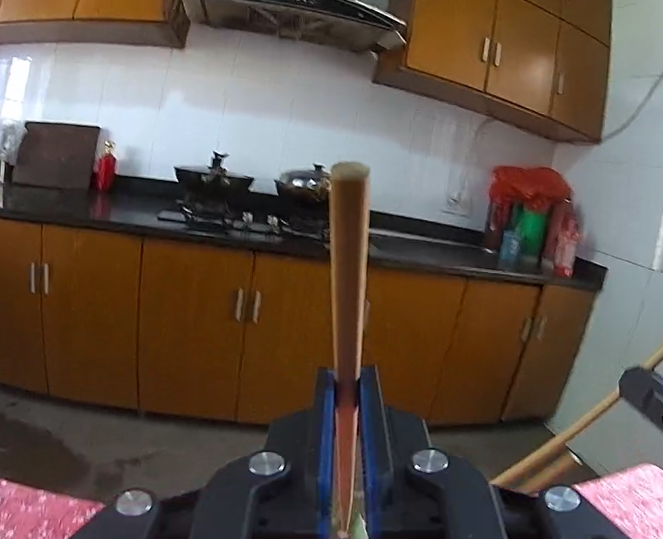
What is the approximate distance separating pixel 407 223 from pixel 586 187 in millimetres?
957

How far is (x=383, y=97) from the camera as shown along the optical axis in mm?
1881

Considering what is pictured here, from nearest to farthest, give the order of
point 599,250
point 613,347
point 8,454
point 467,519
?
point 467,519, point 8,454, point 613,347, point 599,250

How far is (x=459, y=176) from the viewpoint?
2046 mm

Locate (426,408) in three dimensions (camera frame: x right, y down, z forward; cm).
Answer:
(39.1, 57.2, 167.8)

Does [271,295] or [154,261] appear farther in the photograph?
[271,295]

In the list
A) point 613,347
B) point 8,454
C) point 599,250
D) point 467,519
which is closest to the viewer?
point 467,519

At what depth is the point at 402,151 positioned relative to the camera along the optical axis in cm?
196.0

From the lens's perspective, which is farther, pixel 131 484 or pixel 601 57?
pixel 601 57

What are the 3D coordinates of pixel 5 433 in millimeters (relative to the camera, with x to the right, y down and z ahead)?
(-1177, 578, 1125)

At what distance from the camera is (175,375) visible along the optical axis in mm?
1423

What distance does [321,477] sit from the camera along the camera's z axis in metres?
0.075

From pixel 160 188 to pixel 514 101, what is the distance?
158.4 centimetres

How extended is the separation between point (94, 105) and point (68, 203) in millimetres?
568

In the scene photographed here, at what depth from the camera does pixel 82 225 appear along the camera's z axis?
1.229 m

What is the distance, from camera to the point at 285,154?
1.856m

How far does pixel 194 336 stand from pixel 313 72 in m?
1.240

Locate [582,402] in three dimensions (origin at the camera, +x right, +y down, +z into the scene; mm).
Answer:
(1183, 628, 1711)

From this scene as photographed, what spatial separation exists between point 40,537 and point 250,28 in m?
1.873

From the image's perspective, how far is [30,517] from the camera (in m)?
0.319

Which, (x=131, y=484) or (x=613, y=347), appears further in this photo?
(x=613, y=347)

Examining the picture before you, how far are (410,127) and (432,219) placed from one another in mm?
464

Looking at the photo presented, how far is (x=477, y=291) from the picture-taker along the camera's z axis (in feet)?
5.181
